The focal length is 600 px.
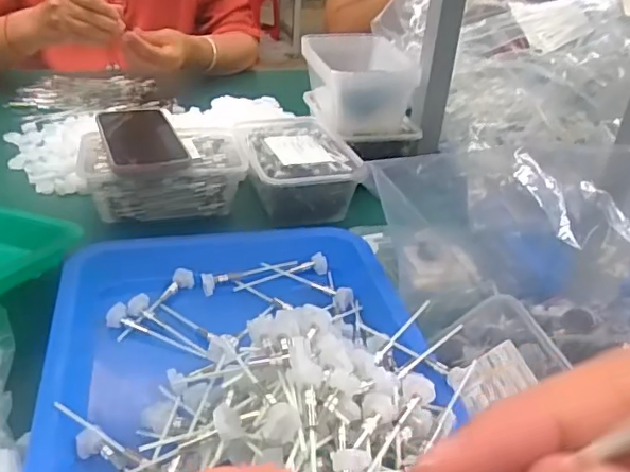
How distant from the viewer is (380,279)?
0.512 metres

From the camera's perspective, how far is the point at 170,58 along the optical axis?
875mm

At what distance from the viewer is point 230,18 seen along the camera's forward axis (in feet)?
3.596

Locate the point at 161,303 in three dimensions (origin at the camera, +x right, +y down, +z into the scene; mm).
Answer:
(-127, 56, 497)

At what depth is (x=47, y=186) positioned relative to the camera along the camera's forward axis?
66.2 cm

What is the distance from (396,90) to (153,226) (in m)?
0.313

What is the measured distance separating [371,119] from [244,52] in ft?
1.509

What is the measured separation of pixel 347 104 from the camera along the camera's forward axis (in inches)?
27.37

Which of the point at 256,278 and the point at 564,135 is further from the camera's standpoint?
the point at 564,135

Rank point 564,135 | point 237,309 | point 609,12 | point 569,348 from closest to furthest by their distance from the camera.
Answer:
point 569,348
point 237,309
point 564,135
point 609,12

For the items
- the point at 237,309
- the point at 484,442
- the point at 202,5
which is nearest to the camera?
the point at 484,442

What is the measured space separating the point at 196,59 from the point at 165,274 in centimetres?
52.4

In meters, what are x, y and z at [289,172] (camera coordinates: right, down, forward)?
(-0.027, -0.066, 0.622)

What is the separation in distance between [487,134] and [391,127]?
0.115 metres

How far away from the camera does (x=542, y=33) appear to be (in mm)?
781

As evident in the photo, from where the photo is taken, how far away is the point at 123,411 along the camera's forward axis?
39.9 cm

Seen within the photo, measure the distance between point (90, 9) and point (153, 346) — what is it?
55.2 centimetres

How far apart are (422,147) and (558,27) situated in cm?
24.0

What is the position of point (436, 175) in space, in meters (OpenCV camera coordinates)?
(0.125, -0.062, 0.621)

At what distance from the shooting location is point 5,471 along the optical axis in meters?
0.341

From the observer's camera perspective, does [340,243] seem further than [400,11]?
No

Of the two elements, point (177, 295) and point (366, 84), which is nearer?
point (177, 295)

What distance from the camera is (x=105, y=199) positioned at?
611mm
